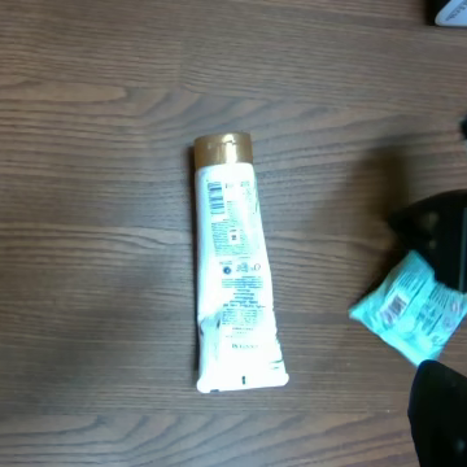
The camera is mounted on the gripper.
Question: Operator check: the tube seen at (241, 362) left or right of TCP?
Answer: right

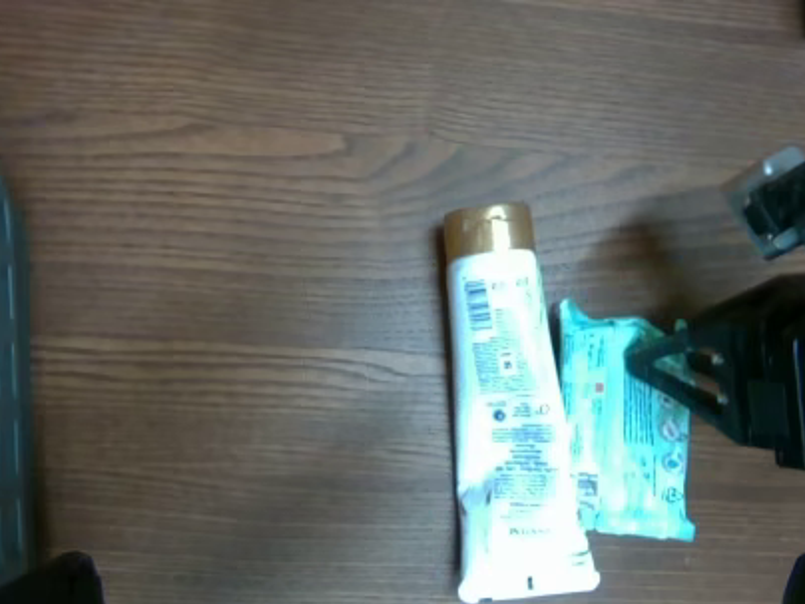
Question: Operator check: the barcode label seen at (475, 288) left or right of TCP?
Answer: right

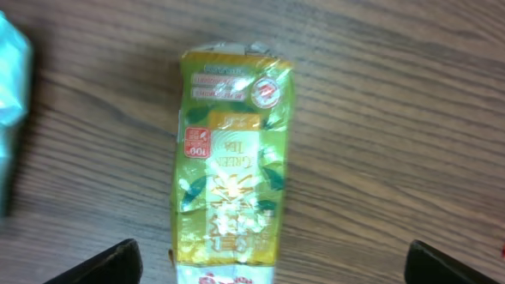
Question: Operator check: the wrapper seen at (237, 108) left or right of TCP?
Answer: left

